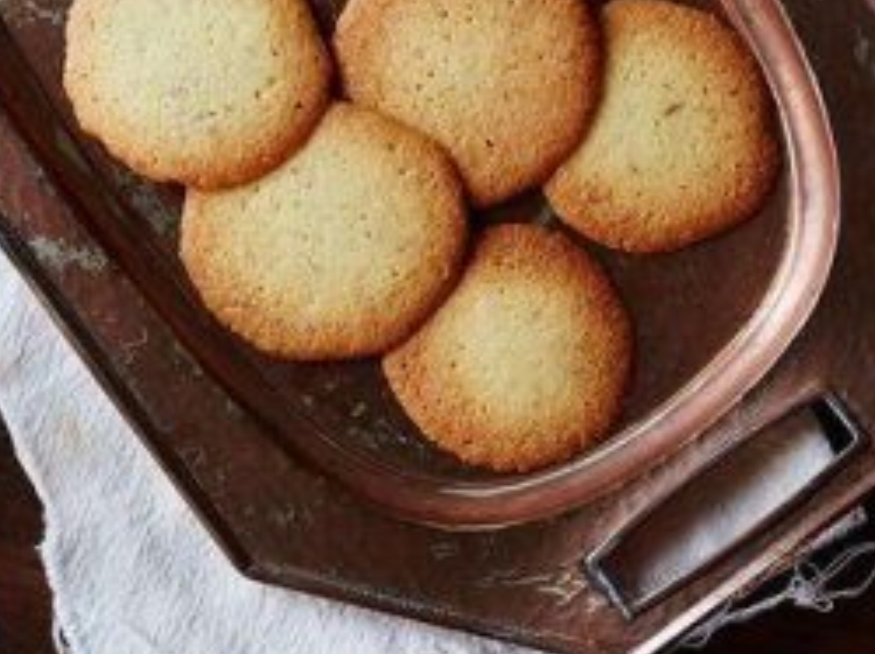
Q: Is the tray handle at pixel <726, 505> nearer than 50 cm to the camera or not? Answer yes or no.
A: No.
